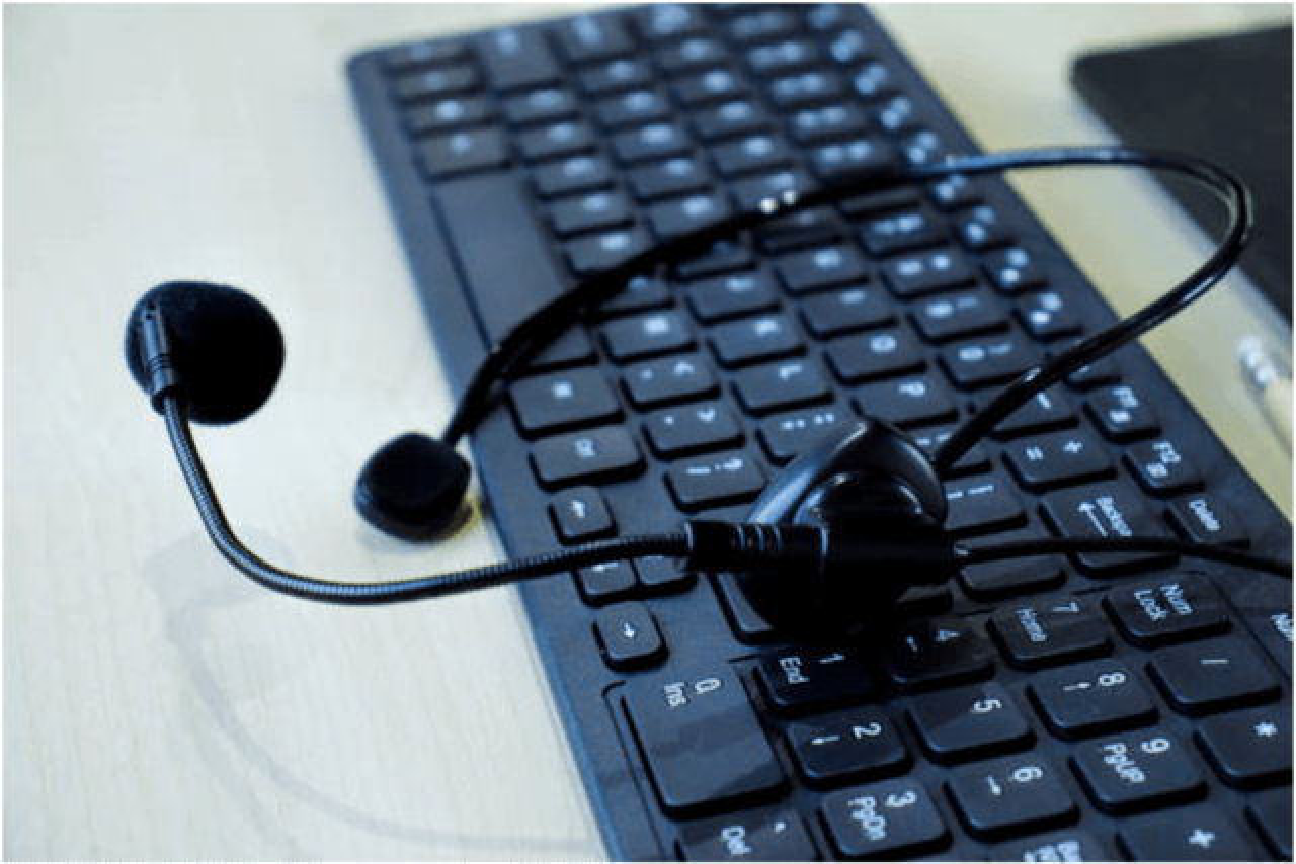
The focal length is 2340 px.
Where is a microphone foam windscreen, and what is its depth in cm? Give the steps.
Position in the image: (213, 347)
Opposite edges: (146, 294), (270, 393)
Span in the image = √((270 - 146)² + (393 - 294)²) = 159 px
True span ≈ 2.5 cm
Distance = focal length × true span / span in the image = 2340 × 2.5 / 159 = 36.8 cm
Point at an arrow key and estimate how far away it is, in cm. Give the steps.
Position in the image: (847, 747)
Opposite edges: (788, 743), (904, 747)
Span in the image = √((904 - 788)² + (747 - 743)²) = 116 px
True span ≈ 1.7 cm
Distance = focal length × true span / span in the image = 2340 × 1.7 / 116 = 34.3 cm
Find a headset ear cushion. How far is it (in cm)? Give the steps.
Position in the image: (412, 486)
Opposite edges: (361, 512), (466, 462)
Span in the image = √((466 - 361)² + (512 - 462)²) = 116 px
True span ≈ 1.9 cm
Distance = focal length × true span / span in the image = 2340 × 1.9 / 116 = 38.3 cm
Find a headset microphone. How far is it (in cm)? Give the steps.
Position in the image: (790, 529)
Opposite edges: (175, 448), (1284, 561)
Span in the image = √((1284 - 175)² + (561 - 448)²) = 1115 px
True span ≈ 16.9 cm
Distance = focal length × true span / span in the image = 2340 × 16.9 / 1115 = 35.5 cm
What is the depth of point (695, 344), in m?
0.413
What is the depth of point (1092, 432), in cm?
39.0
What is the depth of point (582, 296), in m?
0.422
